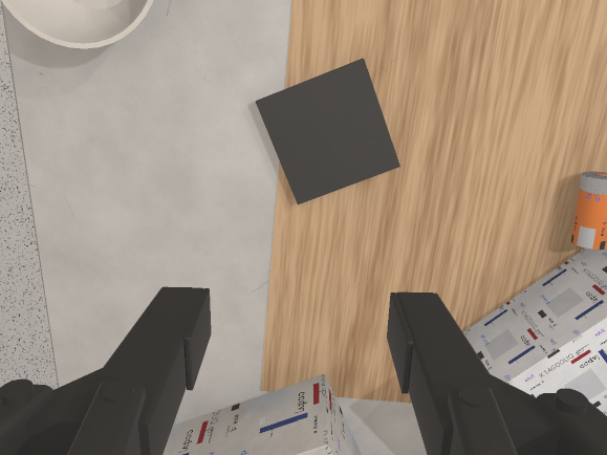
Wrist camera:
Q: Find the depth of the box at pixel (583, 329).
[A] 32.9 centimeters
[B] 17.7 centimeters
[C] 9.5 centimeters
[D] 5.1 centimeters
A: [A] 32.9 centimeters
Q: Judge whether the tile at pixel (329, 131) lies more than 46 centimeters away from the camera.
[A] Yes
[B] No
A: [B] No
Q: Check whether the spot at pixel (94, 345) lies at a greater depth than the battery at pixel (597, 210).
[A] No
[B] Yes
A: [B] Yes
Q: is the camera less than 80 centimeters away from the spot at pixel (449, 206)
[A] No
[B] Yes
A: [B] Yes
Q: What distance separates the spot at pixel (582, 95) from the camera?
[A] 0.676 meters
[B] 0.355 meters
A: [B] 0.355 meters
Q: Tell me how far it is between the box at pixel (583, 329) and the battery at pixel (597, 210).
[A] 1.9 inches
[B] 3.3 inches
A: [B] 3.3 inches
